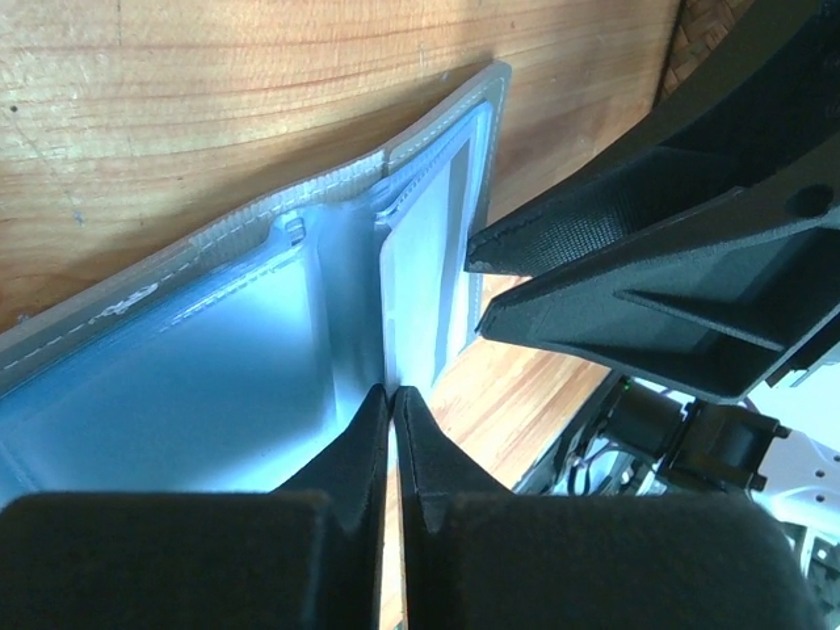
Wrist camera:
Q1. Which side of the fingers is the grey card holder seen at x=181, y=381 on, and how far over (centimetres)? Format: JSON Use signs: + is right.
A1. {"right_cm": -3.7}

